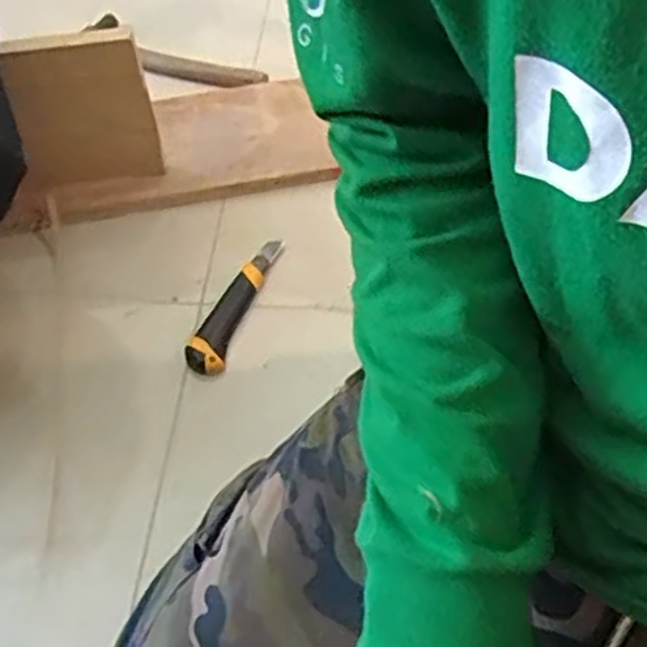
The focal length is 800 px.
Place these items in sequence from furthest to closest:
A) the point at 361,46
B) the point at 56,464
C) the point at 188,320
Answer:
the point at 188,320, the point at 56,464, the point at 361,46

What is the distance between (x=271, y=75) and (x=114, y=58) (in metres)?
0.297

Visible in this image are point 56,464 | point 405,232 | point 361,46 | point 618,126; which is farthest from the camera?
point 56,464

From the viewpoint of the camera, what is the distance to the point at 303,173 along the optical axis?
0.929 meters

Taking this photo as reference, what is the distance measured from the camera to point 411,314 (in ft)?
1.114

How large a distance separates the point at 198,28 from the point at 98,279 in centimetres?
58.4

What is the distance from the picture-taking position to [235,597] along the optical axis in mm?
447

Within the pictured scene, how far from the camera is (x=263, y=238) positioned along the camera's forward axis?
0.879m

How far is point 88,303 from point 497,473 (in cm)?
60.8

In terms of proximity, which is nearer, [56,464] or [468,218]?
[468,218]

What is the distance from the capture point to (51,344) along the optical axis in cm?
80.4

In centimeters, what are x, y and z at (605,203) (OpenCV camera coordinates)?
(8.7, -3.7, 24.6)

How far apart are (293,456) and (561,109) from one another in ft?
0.954

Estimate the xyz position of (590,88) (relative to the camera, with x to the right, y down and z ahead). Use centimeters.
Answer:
(7.4, -6.6, 22.2)

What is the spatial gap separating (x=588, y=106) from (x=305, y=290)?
2.056 ft

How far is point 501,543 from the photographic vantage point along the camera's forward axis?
0.312 m

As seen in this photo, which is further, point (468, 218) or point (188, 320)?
point (188, 320)

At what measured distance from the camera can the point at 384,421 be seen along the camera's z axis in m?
0.341

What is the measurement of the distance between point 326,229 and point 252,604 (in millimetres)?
510

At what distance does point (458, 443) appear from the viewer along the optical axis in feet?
1.043

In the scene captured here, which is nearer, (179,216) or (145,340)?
(145,340)

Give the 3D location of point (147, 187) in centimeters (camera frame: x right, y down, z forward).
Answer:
(-20.4, -15.7, 92.3)

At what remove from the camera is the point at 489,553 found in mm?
307
